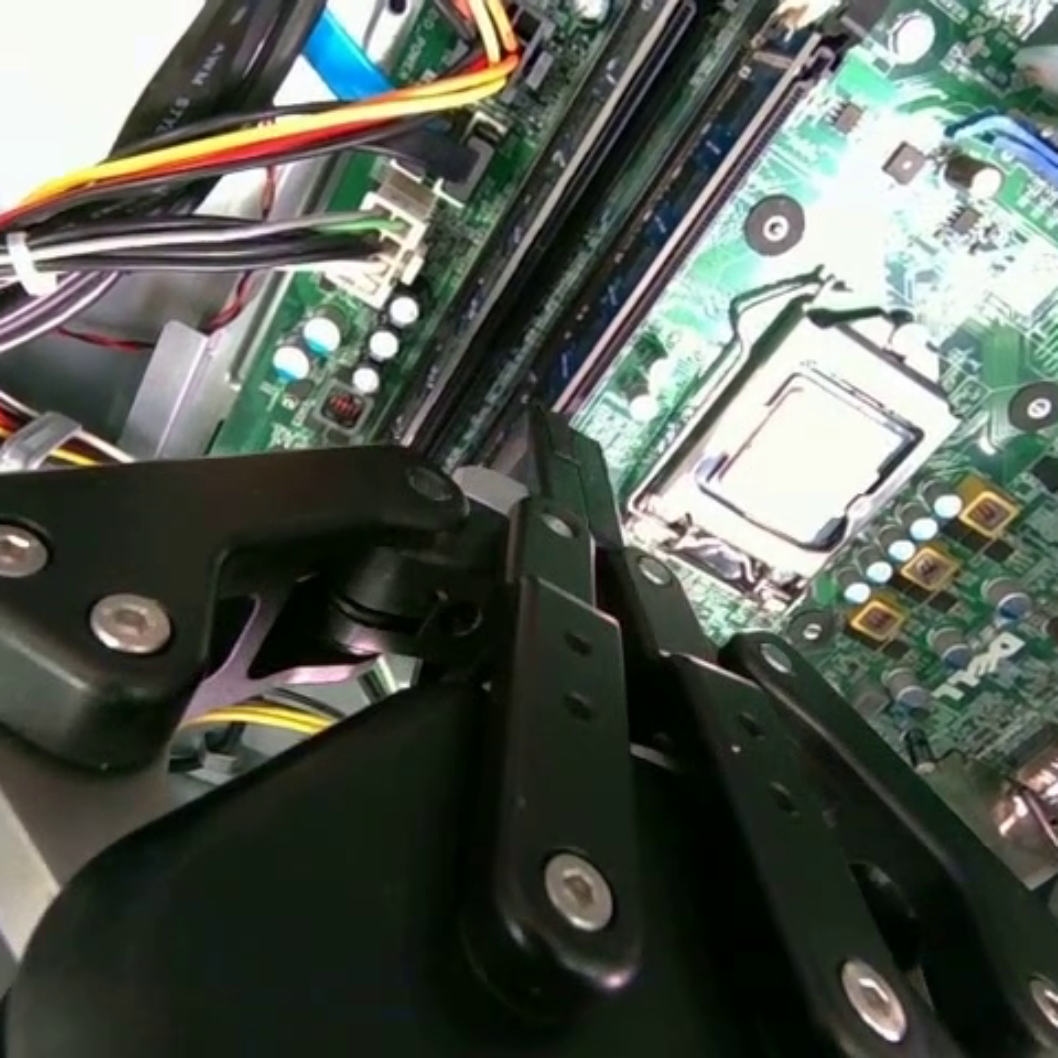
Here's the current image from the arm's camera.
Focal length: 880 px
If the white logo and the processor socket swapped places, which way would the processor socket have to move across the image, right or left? right
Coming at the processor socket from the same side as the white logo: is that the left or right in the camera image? right
